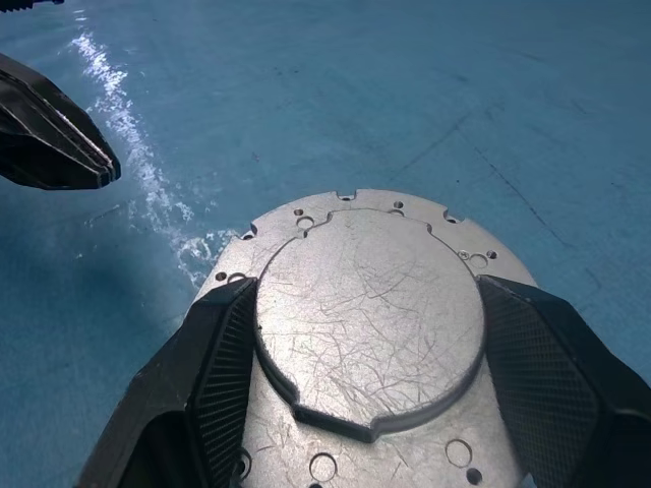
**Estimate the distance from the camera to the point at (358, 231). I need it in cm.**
11.3 cm

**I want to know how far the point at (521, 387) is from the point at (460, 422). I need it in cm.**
1.5 cm

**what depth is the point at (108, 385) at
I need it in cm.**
13.7 cm

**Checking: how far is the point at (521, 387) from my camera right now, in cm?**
8.0 cm

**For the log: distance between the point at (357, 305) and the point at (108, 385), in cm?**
9.8 cm

